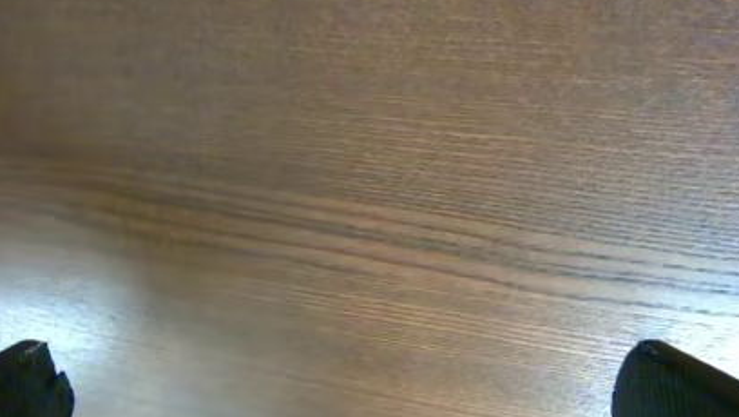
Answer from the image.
Question: For the surface at (482, 345) and the surface at (524, 67), whose distance to the camera is larger?
Answer: surface at (482, 345)

Question: depth of the surface at (451, 13)
Measure in centimetres. Leave out the unit.
Answer: 25.1

Question: Compute the depth of the surface at (471, 115) in camera coordinates. Measure in centimetres. Leave out the unit.
Answer: 26.0

Question: how about the surface at (60, 283), is it farther than 50 cm from the camera
Return a boolean.
Answer: False

Question: Quick one: depth of the surface at (31, 410)? Measure in centimetres. Leave out the unit.
Answer: 7.9

Question: Is the camera more than 20 cm away from the surface at (692, 388)? Return a boolean.
Answer: False

Question: If I drew a straight line from the surface at (524, 67) to the surface at (482, 345), how long would it be? Measure in centimetres. Leave out the unit.
Answer: 13.1

Question: What's the as-the-crow-flies distance from the surface at (692, 388) to the surface at (31, 410)? Measure in centimetres. Leave out the unit.
Answer: 9.3

